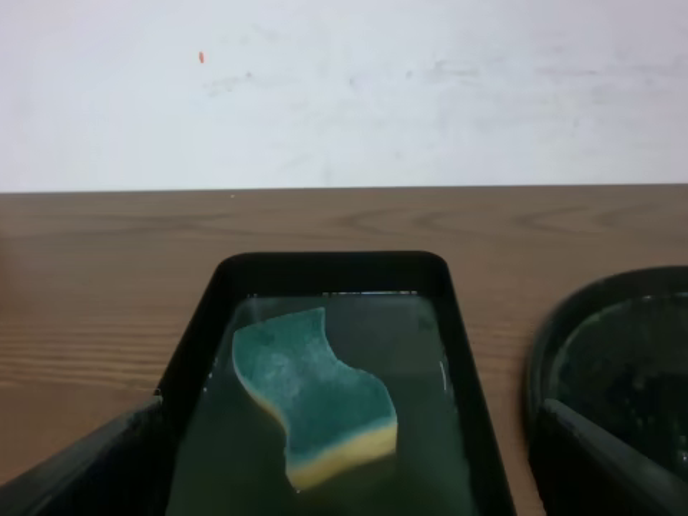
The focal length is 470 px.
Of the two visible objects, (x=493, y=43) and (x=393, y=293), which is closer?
(x=393, y=293)

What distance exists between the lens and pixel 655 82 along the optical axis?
524 millimetres

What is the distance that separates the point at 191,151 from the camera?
0.587m

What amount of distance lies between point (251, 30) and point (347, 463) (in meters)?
0.460

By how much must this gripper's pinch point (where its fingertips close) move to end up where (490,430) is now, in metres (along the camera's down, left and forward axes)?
(0.054, -0.074, 0.139)

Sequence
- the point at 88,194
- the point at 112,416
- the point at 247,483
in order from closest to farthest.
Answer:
the point at 247,483, the point at 112,416, the point at 88,194

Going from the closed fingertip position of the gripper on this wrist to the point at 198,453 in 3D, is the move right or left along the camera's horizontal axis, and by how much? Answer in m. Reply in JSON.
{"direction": "left", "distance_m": 0.086}

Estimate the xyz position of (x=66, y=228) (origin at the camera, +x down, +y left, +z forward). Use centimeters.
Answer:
(-3.4, 31.6, 53.4)

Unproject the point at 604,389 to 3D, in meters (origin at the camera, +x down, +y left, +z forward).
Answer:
(0.086, -0.171, 0.299)

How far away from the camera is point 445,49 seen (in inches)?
20.34

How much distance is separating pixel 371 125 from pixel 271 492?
43.0 centimetres

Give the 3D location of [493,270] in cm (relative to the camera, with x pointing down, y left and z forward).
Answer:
(1.1, -14.0, 43.1)

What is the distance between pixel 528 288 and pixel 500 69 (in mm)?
270

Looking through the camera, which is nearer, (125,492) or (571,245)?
(125,492)

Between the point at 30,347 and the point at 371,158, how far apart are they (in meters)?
0.405

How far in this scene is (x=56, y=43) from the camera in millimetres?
529

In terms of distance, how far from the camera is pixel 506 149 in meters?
0.570

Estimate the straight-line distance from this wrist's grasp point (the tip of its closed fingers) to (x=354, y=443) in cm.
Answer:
16.7

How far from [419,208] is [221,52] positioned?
0.287m

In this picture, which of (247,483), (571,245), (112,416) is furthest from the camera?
(571,245)

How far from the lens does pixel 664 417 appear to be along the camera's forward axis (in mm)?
278

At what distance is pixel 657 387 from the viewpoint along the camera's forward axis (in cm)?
29.8

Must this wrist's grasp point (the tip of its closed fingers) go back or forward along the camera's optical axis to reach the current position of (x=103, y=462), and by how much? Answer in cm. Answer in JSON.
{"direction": "back", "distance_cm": 2.4}

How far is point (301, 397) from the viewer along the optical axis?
270 millimetres

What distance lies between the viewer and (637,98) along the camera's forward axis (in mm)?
534

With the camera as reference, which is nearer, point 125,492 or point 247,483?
point 125,492

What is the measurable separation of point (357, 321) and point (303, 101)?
11.92 inches
